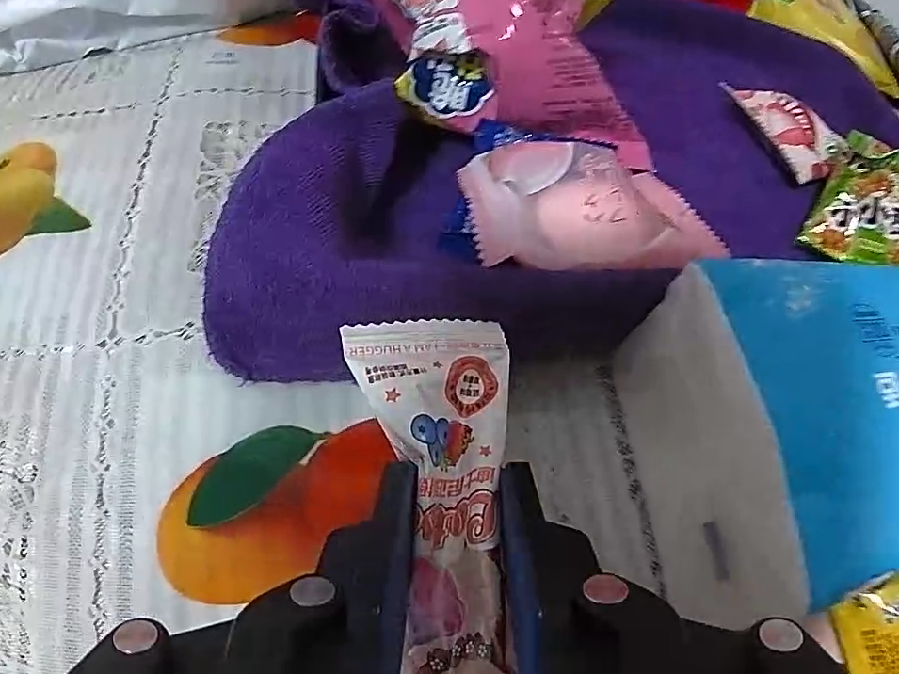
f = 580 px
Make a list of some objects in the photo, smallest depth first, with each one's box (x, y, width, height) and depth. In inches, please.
1. pink snack bag: [458, 140, 271, 130], 6.0 in
2. small red snack packet: [724, 85, 122, 99], 9.3 in

